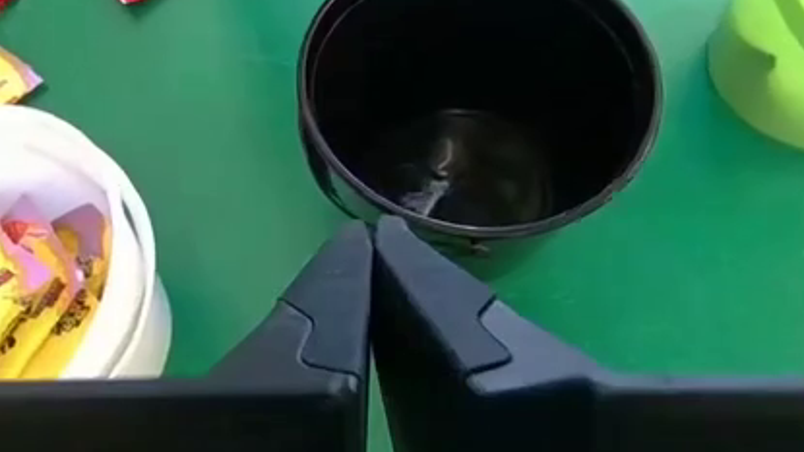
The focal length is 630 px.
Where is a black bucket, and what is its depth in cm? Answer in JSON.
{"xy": [481, 92], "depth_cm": 35.9}
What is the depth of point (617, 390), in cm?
3.6
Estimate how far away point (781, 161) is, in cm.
34.4
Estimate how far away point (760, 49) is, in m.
0.318
